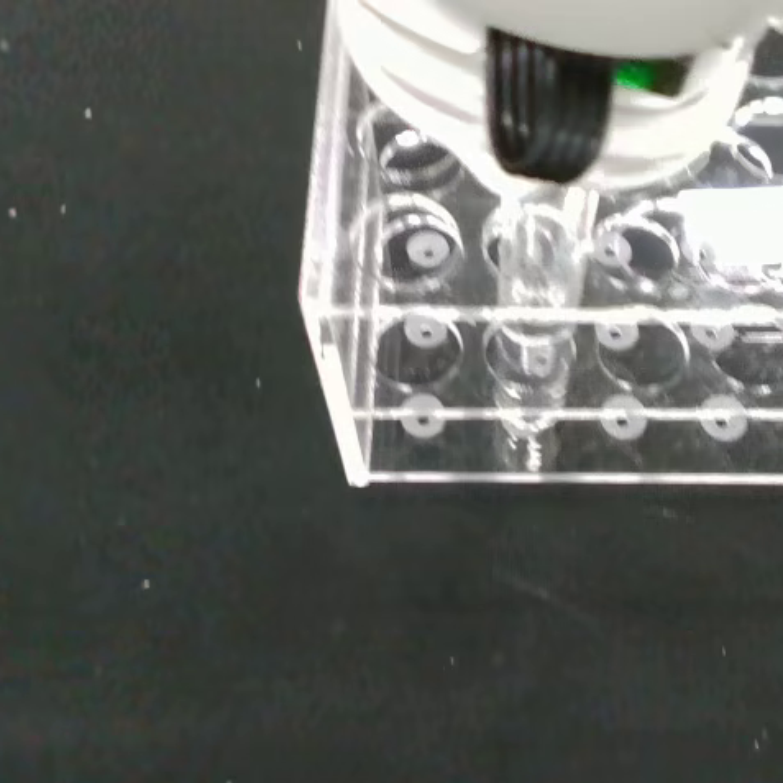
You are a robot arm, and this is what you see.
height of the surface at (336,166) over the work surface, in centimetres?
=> 7.1 centimetres
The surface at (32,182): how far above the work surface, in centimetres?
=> 0.0 centimetres
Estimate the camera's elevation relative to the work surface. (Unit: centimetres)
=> 21.6 centimetres
